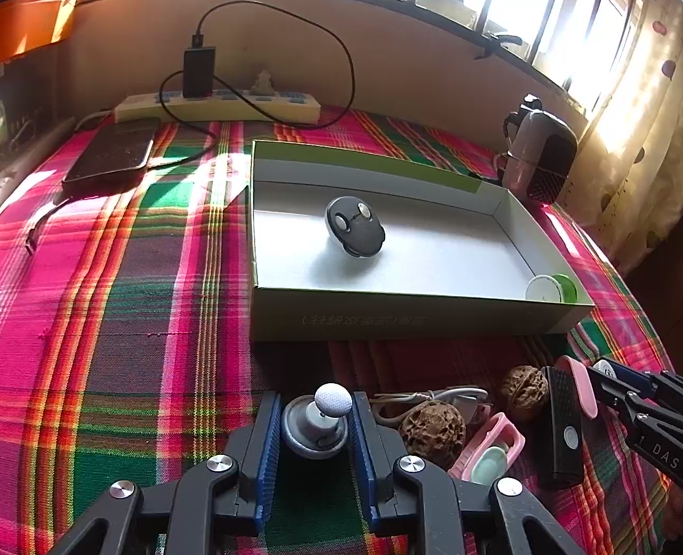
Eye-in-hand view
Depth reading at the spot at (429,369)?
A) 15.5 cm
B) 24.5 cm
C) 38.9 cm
A

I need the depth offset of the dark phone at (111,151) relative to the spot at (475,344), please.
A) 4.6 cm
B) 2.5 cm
A

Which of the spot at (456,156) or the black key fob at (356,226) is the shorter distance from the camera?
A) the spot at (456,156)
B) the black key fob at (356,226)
B

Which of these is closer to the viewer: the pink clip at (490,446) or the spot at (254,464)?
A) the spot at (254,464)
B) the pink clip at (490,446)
A

